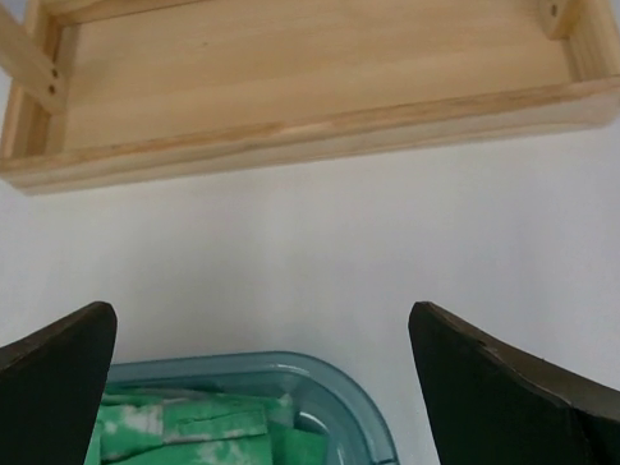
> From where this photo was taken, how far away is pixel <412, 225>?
17.7 inches
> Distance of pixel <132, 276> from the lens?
18.2 inches
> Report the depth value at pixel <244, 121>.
19.7 inches
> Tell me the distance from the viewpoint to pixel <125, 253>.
18.6 inches
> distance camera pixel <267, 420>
14.3 inches
